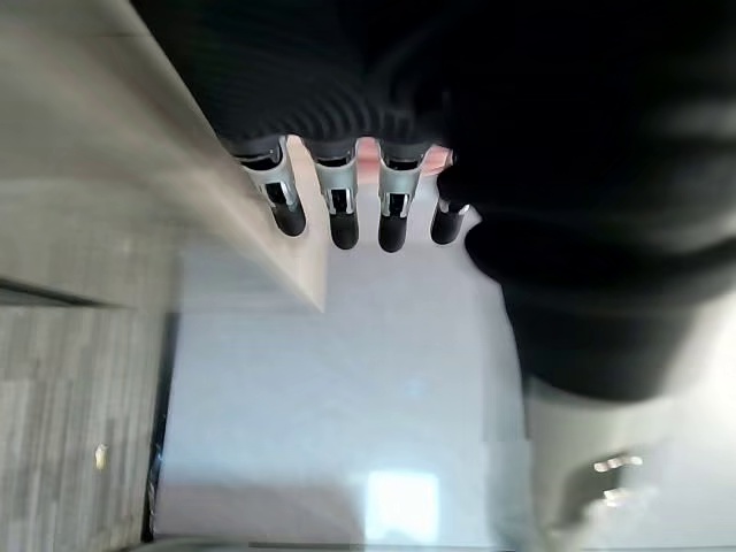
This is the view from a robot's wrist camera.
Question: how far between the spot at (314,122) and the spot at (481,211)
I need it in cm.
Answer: It's about 4.0cm.

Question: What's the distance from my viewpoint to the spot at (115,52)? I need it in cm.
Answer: I'd estimate 7.2cm.

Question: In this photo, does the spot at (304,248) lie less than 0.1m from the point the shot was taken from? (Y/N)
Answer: N

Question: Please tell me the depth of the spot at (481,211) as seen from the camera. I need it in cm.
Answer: The spot at (481,211) sits about 6.7cm away.

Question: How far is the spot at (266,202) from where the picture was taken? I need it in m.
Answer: 0.146m.

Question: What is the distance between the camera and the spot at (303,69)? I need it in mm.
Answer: About 64mm from the camera.

